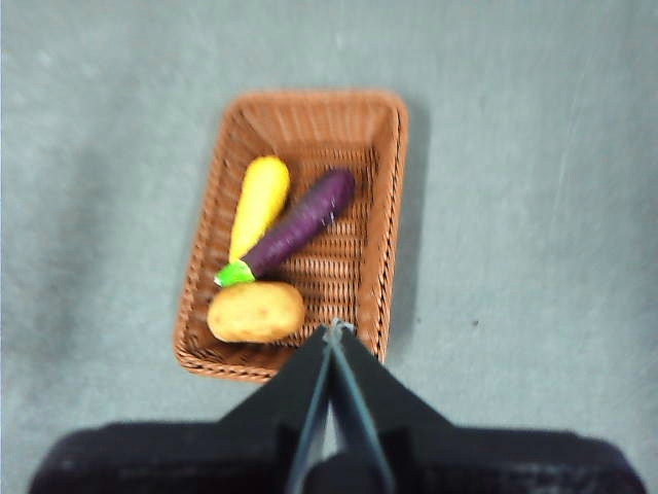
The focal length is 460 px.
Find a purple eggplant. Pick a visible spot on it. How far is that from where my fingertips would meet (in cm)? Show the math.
Where the fingertips would meet: pixel (336, 335), depth ≈ 13.4 cm
Purple eggplant: pixel (298, 223), depth ≈ 43.0 cm
Ahead = object depth - fingertip depth = 43.0 - 13.4 = 29.6 cm
Right of the fingertips ≈ -3.6 cm
Down from the fingertips ≈ -4.6 cm
Straight-line distance = √(ahead² + right² + down²) = √(29.6² + (-3.6)² + (-4.6)²) = 30.2 cm
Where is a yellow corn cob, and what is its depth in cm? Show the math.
Pixel: (258, 201)
Edges: (252, 246), (272, 155)
Apparent span = √((272 - 252)² + (246 - 155)²) = 93 px
Physical span ≈ 9.6 cm
Depth = focal length × physical span / apparent span = 460 × 9.6 / 93 = 47.5 cm
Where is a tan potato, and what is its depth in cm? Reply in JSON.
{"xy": [256, 312], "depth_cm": 40.9}
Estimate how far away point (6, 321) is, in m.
0.530
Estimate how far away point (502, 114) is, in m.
0.499
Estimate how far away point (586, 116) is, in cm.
48.2
